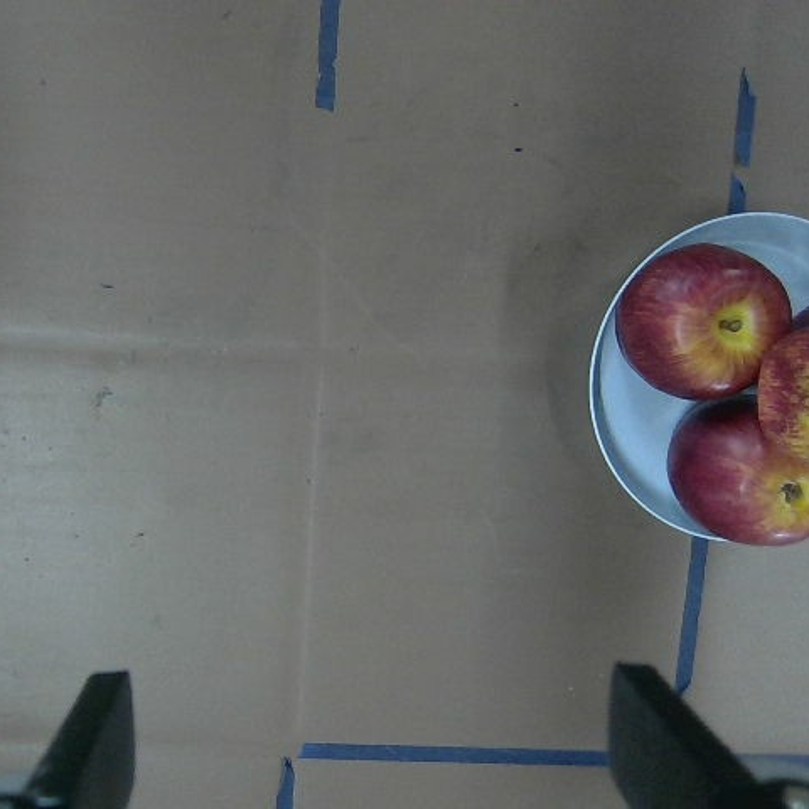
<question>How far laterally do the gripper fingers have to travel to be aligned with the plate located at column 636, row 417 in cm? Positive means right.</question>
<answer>+16.9</answer>
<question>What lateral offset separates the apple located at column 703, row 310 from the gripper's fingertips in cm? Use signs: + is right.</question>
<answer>+17.4</answer>
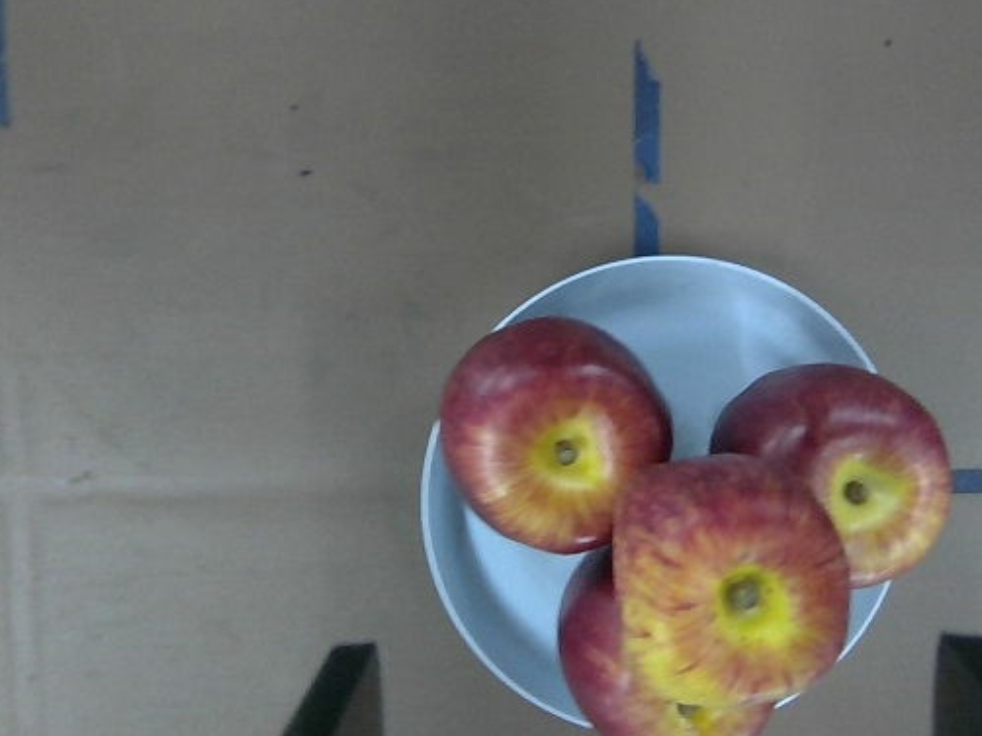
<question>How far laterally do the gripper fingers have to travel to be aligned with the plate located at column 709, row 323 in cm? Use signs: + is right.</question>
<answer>+3.3</answer>
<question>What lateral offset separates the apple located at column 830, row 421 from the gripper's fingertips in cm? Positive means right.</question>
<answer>+6.5</answer>
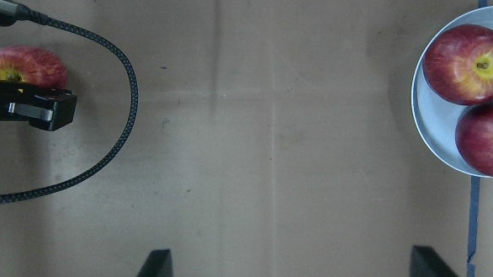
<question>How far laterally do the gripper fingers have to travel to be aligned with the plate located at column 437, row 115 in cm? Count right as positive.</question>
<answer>+17.9</answer>
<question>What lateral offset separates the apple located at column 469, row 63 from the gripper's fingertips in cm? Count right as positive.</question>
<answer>+17.9</answer>
